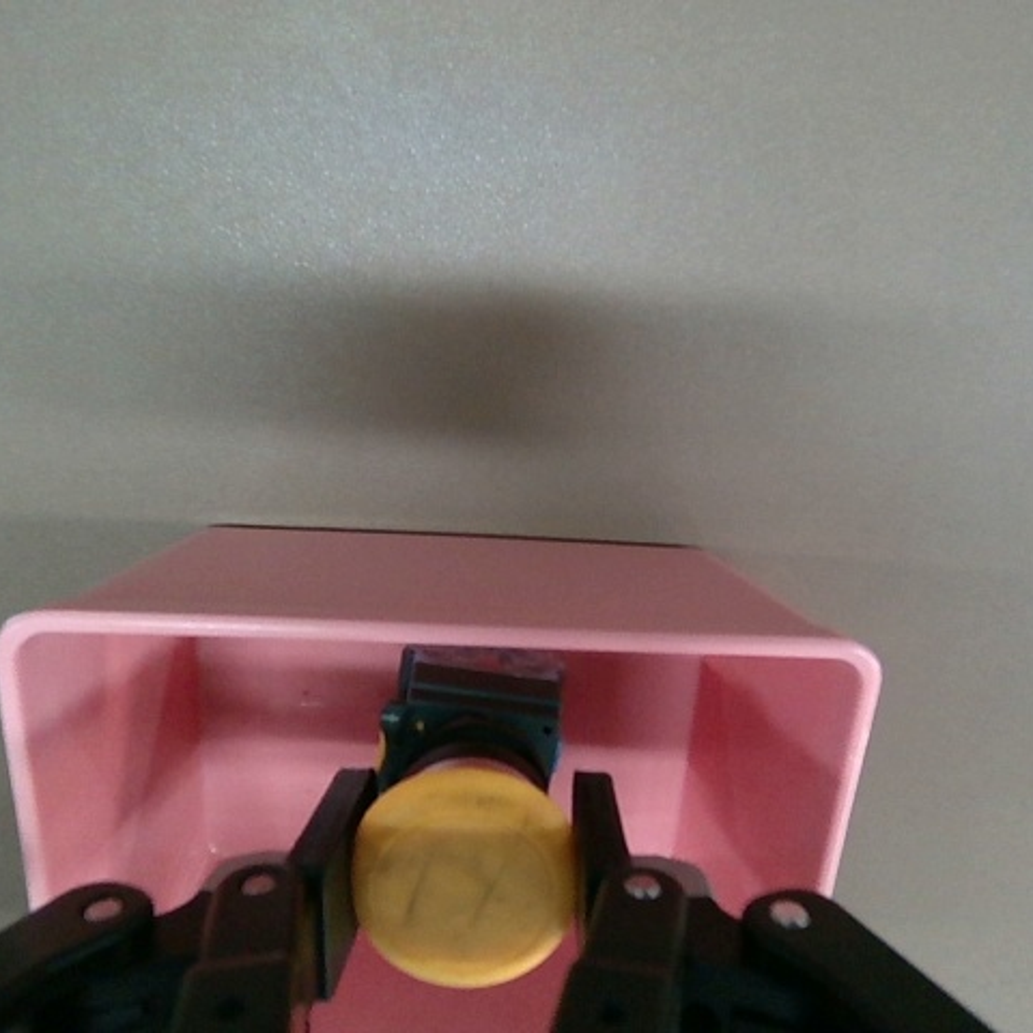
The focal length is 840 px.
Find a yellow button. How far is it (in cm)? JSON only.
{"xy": [463, 870], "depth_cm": 13.2}
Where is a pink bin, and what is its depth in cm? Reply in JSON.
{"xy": [186, 704], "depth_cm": 19.6}
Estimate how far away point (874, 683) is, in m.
0.14
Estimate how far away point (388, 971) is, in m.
0.19
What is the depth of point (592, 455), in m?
0.20
